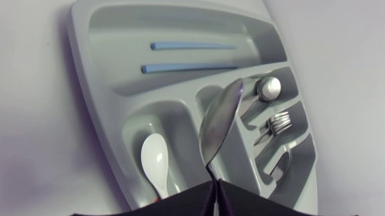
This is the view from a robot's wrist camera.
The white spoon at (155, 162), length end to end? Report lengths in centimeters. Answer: 4 cm
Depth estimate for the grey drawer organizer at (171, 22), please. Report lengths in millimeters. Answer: 196 mm
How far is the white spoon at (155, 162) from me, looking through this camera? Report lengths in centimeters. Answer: 17 cm
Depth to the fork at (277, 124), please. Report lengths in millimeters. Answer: 365 mm
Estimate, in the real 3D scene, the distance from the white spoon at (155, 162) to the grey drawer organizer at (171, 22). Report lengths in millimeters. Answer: 139 mm
